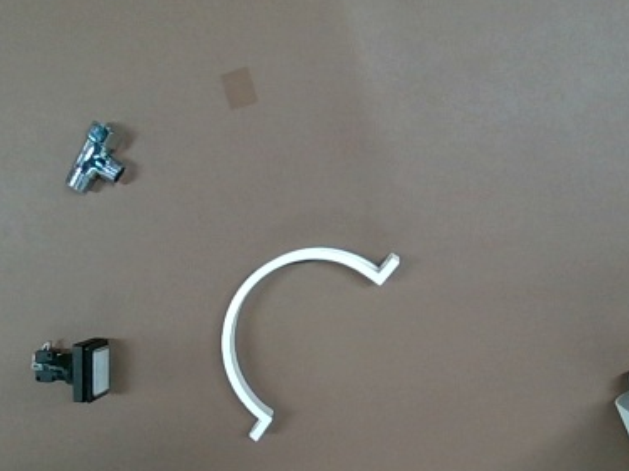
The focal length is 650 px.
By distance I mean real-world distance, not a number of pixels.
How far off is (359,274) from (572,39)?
10.20 inches

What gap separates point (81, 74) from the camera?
553 mm

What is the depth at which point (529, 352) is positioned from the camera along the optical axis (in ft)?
1.824

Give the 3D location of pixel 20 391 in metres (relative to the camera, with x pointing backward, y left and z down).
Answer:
(-0.566, 0.260, 0.138)

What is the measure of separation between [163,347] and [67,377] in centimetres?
8.3

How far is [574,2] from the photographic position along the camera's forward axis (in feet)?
1.782

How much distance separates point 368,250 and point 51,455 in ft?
1.106

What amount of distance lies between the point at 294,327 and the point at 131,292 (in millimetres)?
143

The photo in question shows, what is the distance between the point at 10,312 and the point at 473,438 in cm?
42.1

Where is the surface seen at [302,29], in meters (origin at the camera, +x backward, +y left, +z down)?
(-0.548, 0.009, -0.167)

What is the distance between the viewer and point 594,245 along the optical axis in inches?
21.69

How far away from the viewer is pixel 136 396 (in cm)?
56.4

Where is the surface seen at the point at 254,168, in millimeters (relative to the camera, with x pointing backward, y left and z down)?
(-554, 50, -55)

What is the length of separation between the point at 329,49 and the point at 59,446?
1.369ft

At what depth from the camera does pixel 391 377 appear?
55.9 cm

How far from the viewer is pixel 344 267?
1.824 ft

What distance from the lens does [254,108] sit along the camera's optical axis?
0.552 meters

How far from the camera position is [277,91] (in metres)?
0.551
